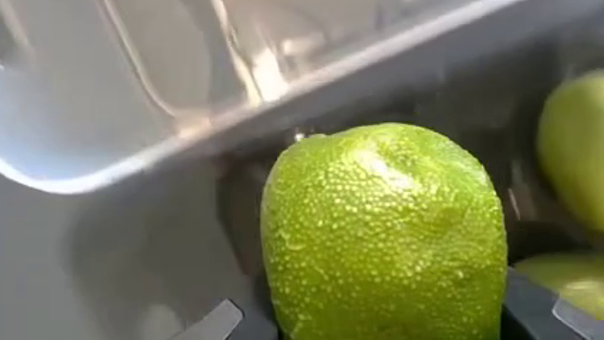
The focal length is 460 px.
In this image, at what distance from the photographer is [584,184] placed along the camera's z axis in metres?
0.141

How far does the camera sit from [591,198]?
14.1cm

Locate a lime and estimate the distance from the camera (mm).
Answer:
(385, 263), 68 mm

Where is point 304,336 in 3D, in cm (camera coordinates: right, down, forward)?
(0.1, 2.6, 7.1)

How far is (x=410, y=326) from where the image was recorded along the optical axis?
0.221 feet

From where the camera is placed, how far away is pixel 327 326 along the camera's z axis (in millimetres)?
70

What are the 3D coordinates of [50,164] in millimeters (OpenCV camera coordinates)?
(-104, -2, 201)

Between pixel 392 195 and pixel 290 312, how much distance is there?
2.4cm

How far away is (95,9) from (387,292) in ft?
0.562

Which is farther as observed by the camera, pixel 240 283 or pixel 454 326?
pixel 240 283

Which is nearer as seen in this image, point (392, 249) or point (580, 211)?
point (392, 249)

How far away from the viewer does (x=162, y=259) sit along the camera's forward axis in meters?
0.202

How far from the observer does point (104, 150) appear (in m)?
0.197

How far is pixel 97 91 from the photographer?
0.635 ft

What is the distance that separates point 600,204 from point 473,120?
5.4cm

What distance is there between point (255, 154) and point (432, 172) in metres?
0.120

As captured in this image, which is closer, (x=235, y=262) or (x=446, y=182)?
(x=446, y=182)

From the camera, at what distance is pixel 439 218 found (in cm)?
7.0
